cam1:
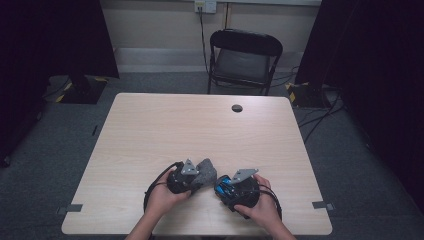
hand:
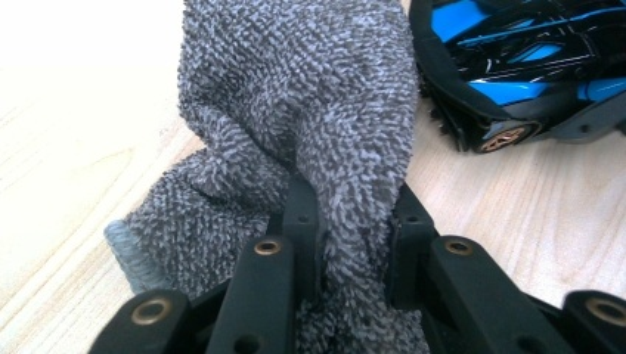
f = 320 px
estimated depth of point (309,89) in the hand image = 0.087m.
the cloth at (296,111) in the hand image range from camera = 0.090m.
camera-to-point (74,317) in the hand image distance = 0.110m.
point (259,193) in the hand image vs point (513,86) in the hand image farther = Point (513,86) in the hand image.
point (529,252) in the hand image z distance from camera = 0.123m.
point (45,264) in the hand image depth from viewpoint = 0.116m.
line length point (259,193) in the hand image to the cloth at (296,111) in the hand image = 0.027m.
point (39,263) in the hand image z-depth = 0.116m.
